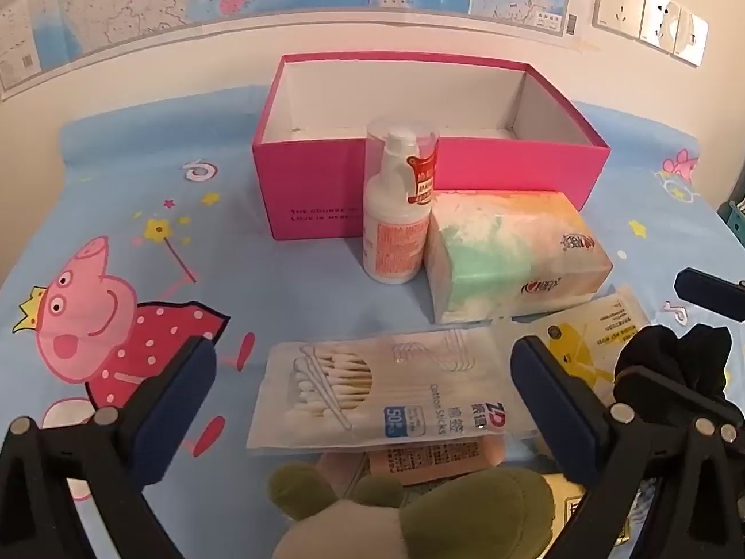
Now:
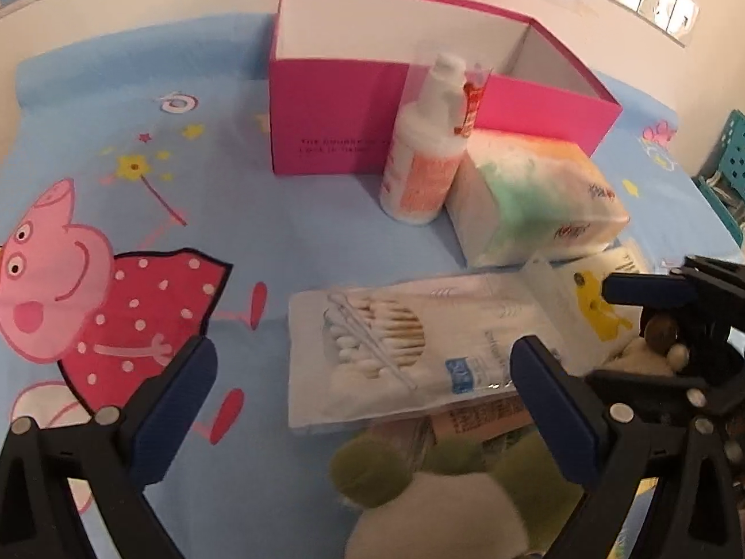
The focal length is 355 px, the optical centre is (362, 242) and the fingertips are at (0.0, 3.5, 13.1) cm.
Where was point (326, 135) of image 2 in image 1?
[312, 205]
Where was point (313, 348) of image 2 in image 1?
[278, 389]
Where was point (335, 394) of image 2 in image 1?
[286, 426]
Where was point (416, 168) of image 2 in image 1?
[382, 234]
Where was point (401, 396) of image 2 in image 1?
[336, 434]
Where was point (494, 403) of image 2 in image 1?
[432, 449]
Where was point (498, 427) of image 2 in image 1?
[431, 472]
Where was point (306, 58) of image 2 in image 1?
[282, 142]
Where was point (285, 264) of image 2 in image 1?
[272, 318]
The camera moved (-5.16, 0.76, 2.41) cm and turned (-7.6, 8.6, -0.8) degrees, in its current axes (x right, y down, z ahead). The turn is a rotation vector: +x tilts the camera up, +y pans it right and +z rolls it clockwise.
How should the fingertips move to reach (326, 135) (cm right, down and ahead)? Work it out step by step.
Match in image 1: (312, 205)
Lens distortion: small
Corrected for the turn = (312, 205) rotated by (7.6, -8.6, 0.8) degrees = (255, 153)
Shift in x = 255 - 326 = -71 px
Pixels from centre = 255 - 362 = -107 px
Depth = (focal length · move right - pixels from centre · move ahead) / shift = (355 · (-5.16) - (-107) · 2.41) / (-71) = (-1831.8 - (-257.87)) / (-71) = -1573.93 / (-71) = 22.2 cm
Right of the camera ≈ -2.3 cm
Down from the camera ≈ -6.9 cm
From the fingertips = (right, down, depth) - fingertips = (-2.3, -6.9, 22.2) - (0.0, 3.5, 13.1) = (-2.3, -10.4, 9.1) cm
Is that point where the fingertips would close? no
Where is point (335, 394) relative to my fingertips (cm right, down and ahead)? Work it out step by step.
Match in image 1: (286, 426)
Lens distortion: too large to triangulate
Depth ≈ 13.3 cm
Right of the camera ≈ -1.1 cm
Down from the camera ≈ 6.1 cm
From the fingertips = (right, down, depth) - fingertips = (-1.1, 6.1, 13.3) - (0.0, 3.5, 13.1) = (-1.1, 2.6, 0.2) cm
Is that point where the fingertips would close? no
